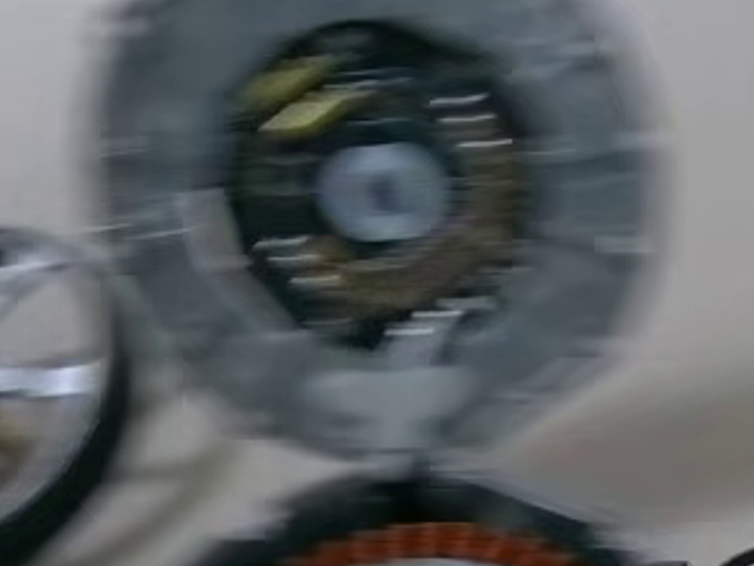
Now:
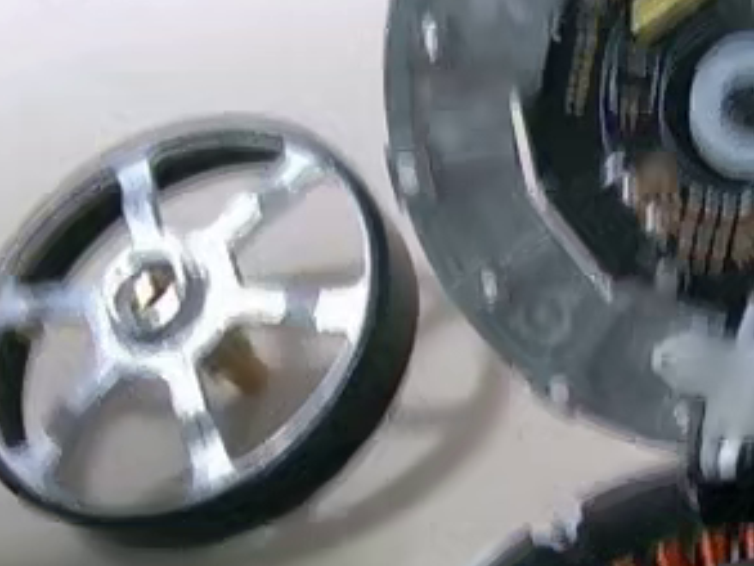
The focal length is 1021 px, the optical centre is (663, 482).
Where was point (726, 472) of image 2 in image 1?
[393, 474]
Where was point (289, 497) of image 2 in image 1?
[36, 541]
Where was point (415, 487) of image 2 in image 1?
[158, 529]
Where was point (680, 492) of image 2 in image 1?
[356, 493]
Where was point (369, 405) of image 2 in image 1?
[98, 453]
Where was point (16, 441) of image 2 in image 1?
out of view
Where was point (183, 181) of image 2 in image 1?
out of view
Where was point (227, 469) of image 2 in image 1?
out of view
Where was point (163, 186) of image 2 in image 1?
out of view
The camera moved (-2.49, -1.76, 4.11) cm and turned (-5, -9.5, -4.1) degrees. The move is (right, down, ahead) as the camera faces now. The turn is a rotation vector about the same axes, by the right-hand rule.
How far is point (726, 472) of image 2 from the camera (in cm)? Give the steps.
Match in image 1: (393, 474)
Lens distortion: small
Without the rotation = (393, 474) rotated by (5, 9.5, 4.1) degrees = (571, 373)
Parallax in x = 571 − 726 = -155 px
Pixels from centre = 571 − 663 = -92 px
Depth = (focal length × move right − pixels from centre × move ahead) / parallax = (1021 × (-2.49) − (-92) × 4.11) / (-155) = (-2542.29 − (-378.12)) / (-155) = -2164.17 / (-155) = 14.0 cm
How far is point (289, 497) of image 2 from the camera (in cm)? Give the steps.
Match in image 1: (36, 541)
Lens distortion: too large to triangulate
Depth by eye ≈ 18.6 cm
